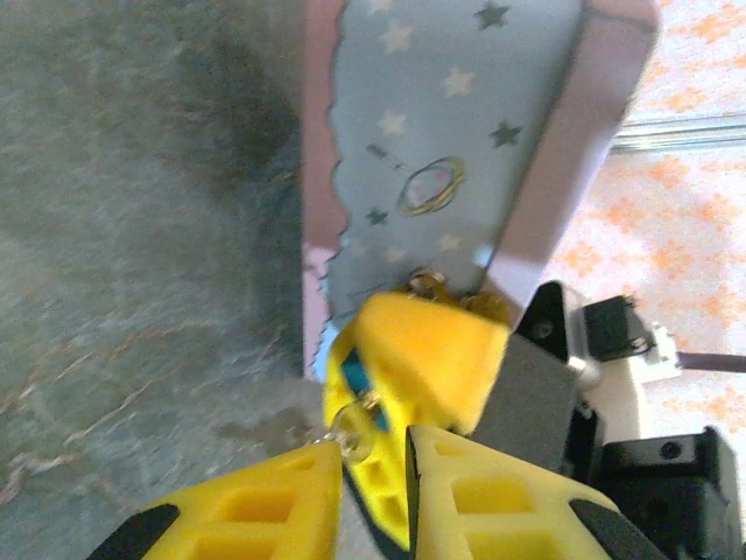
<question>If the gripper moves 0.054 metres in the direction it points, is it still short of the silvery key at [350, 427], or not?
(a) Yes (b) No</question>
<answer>b</answer>
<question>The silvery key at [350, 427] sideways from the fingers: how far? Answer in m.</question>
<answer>left 0.006 metres</answer>
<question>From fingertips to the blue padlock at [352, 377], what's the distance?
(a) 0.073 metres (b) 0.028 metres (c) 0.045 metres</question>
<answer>b</answer>
